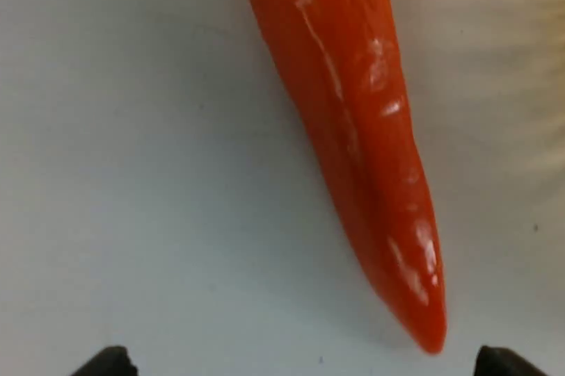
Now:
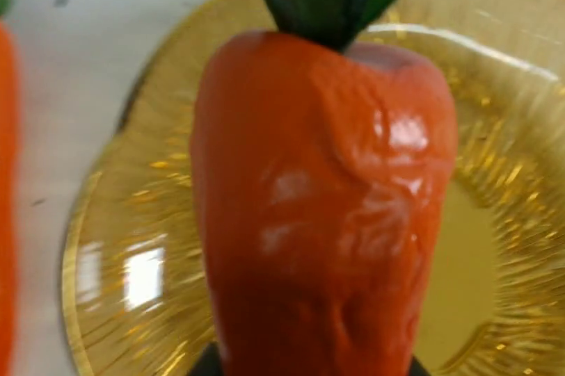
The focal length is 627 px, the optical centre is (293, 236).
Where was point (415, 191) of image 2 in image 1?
moved
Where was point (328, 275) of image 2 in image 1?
moved
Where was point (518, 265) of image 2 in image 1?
out of view
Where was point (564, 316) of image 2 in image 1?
out of view
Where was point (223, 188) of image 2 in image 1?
moved
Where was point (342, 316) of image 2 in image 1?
moved
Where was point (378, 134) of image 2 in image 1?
moved
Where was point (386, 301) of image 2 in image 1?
moved
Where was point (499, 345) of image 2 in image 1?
out of view
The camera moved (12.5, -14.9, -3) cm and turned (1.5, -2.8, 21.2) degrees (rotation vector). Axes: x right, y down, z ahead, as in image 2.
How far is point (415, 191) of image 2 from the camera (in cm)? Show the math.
In image 1: it moved, so can't triangulate
Estimated depth: about 7.7 cm
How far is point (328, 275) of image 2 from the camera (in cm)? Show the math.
In image 1: it moved, so can't triangulate
Estimated depth: about 7.5 cm
